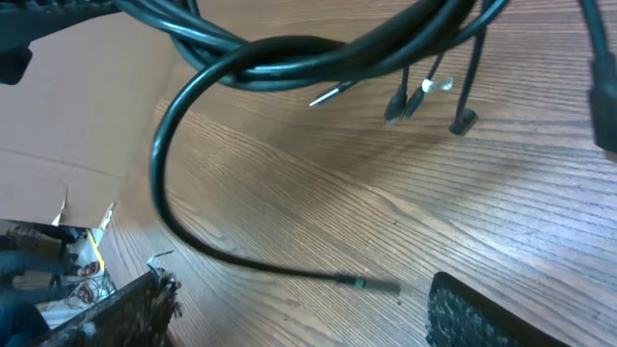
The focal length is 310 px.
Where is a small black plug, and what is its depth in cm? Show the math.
Location: (395, 109)
Edge pixels: (390, 121), (403, 88)
Size in pixels = √((403 - 390)² + (121 - 88)²) = 35 px
True size ≈ 4.1 cm
Distance from the camera = focal length · true size / size in pixels = 310 · 4.1 / 35 = 36.3 cm
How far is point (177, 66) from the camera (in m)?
0.789
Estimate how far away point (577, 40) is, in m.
0.270
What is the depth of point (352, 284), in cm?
34.3
